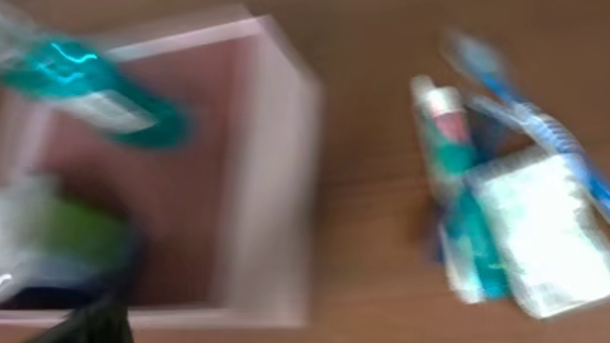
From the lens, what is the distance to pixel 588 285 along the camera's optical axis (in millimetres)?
237

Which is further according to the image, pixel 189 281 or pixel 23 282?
pixel 189 281

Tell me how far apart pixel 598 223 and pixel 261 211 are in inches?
7.99

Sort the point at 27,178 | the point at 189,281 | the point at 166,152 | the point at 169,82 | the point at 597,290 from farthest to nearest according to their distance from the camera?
the point at 166,152, the point at 169,82, the point at 189,281, the point at 27,178, the point at 597,290

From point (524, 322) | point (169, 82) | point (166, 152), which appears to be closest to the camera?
point (524, 322)

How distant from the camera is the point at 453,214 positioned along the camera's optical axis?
0.982 feet

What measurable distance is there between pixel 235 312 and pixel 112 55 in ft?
0.735

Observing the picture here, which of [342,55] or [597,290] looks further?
[342,55]

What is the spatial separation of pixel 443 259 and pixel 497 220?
50 millimetres

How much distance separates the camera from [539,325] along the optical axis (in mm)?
270

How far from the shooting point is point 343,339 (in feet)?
1.037

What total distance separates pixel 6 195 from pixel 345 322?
0.226 metres

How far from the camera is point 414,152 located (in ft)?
1.119

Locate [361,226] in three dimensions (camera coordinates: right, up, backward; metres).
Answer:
(0.040, -0.038, -0.338)

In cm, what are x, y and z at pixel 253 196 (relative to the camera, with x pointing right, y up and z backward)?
(-2.9, -1.4, -28.1)

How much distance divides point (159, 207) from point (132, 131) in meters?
0.066

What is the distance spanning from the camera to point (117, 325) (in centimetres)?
9.0

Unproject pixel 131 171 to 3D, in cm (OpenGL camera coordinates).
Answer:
(-15.2, 0.1, -44.7)

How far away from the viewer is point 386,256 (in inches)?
12.72

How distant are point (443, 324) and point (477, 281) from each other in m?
0.035

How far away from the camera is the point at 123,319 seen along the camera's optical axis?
0.299 ft

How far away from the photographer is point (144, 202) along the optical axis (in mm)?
427

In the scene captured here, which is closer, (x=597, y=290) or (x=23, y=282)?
(x=597, y=290)
